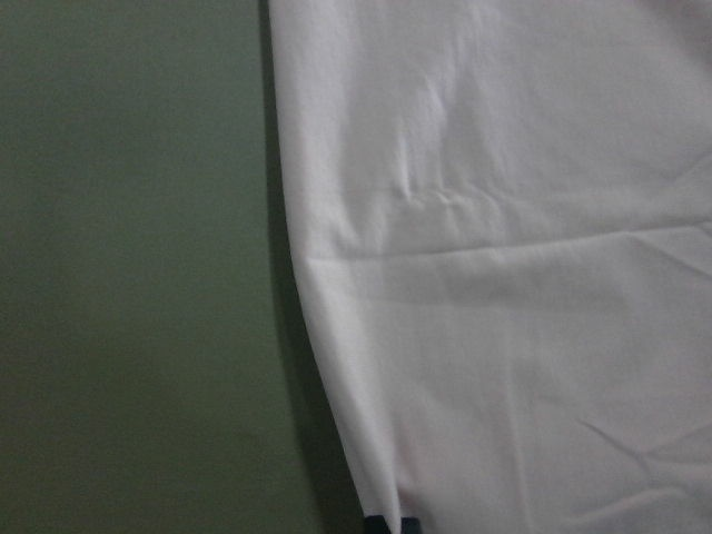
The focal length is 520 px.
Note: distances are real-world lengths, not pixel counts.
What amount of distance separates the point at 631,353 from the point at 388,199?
10.1 cm

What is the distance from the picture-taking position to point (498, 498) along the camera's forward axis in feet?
0.56

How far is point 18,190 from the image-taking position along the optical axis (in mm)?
158

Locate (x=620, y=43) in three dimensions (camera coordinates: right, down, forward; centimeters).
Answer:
(10.0, -8.6, 19.6)

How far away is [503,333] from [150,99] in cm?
14.0

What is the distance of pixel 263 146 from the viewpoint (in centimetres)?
17.1

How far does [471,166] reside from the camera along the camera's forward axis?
0.597 ft

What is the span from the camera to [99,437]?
0.504ft

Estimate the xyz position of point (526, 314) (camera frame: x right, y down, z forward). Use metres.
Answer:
(0.059, 0.015, 0.178)

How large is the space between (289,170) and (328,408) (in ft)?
0.26

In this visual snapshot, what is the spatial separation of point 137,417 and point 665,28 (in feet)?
0.77

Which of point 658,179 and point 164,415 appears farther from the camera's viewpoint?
point 658,179

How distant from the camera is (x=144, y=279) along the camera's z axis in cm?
16.1

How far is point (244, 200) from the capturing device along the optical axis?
0.17 metres

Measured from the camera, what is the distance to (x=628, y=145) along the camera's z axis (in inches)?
7.55

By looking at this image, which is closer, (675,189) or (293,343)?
(293,343)

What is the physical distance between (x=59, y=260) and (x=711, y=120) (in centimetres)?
23.7

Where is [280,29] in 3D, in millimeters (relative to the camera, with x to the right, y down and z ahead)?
(-26, -82, 177)

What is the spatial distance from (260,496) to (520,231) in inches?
4.81

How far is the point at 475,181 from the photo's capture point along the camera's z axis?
7.15 inches

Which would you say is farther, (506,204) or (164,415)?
(506,204)
